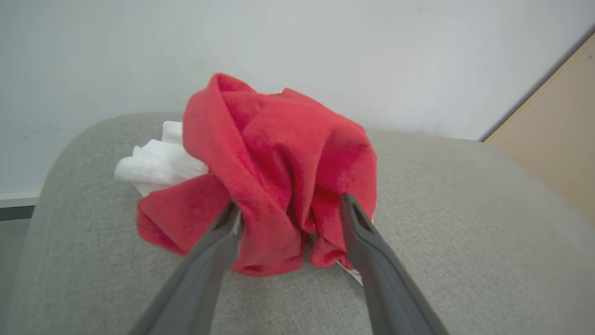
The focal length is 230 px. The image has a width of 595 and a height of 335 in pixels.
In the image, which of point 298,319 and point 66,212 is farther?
point 66,212

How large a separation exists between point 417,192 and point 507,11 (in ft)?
1.788

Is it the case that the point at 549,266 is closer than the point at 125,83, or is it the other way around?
the point at 549,266

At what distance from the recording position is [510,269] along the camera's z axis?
8.20 inches

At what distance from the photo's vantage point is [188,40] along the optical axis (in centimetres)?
33.3

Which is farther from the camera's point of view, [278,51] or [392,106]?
[392,106]

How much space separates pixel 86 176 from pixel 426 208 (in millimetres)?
317

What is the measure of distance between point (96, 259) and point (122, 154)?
9.1 cm

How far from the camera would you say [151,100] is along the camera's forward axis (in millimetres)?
369

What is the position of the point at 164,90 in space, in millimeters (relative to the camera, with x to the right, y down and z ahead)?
(-208, -121, 366)

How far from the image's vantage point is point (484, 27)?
0.510m

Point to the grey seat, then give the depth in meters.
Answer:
[467, 223], 0.246 meters

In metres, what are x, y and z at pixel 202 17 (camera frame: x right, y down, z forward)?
(-0.129, -0.202, 0.321)

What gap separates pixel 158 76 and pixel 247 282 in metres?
0.345

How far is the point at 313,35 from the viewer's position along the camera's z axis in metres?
0.394

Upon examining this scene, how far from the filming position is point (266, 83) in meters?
0.423

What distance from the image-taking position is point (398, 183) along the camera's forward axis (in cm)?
26.3

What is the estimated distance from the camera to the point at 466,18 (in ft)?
1.573
